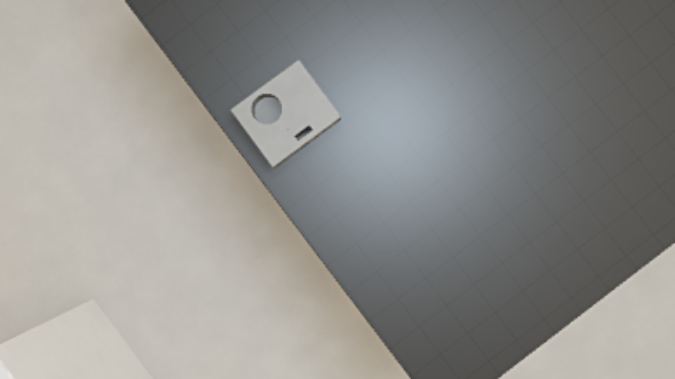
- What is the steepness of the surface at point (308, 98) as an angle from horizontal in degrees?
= 0
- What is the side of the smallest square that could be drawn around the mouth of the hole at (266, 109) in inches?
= 1.8
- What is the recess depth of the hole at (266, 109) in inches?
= 1.6
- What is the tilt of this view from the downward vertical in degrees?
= 1
